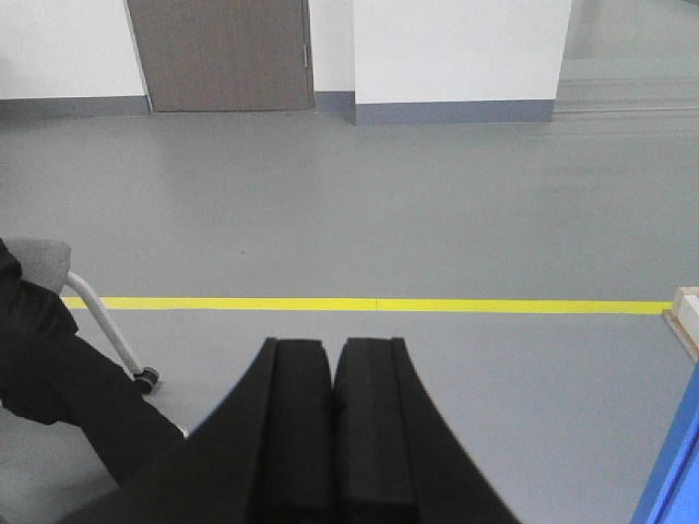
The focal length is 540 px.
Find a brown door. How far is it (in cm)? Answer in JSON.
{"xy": [220, 56], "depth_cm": 287.9}
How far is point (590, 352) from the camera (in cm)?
134.1
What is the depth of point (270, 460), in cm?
8.6
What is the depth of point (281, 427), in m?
0.093
